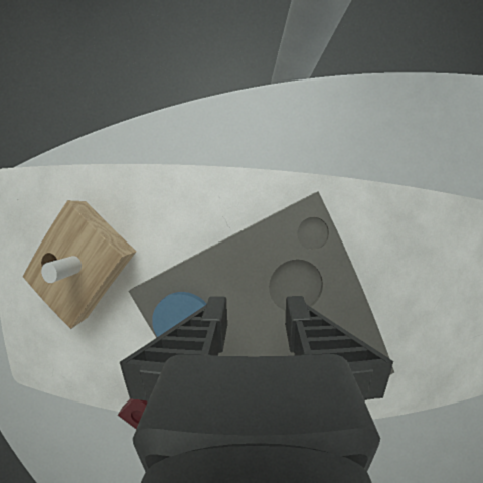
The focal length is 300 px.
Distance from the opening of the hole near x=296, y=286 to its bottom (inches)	0.2 inches
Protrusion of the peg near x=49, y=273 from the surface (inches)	1.3 inches
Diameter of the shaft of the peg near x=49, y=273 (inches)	0.5 inches
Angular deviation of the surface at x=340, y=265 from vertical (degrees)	90 deg
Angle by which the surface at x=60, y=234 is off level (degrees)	0 deg
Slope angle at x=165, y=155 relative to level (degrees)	0 deg
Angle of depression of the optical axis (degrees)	85 deg
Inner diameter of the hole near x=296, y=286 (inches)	1.7 inches
